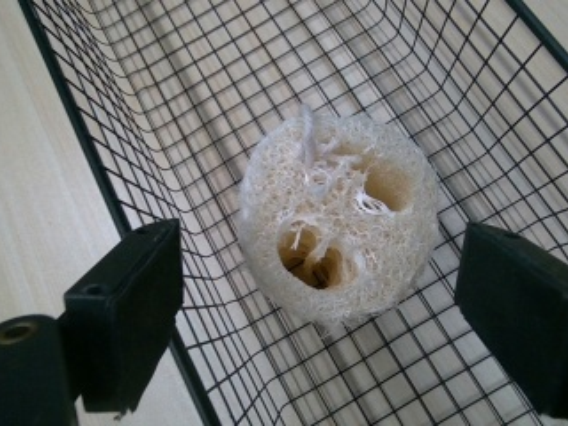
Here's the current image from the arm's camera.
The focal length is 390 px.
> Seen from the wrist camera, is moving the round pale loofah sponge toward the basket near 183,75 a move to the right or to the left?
Left
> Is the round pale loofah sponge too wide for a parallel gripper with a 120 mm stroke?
No
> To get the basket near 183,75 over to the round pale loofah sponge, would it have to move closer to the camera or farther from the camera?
Closer
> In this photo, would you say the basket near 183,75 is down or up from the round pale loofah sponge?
Up
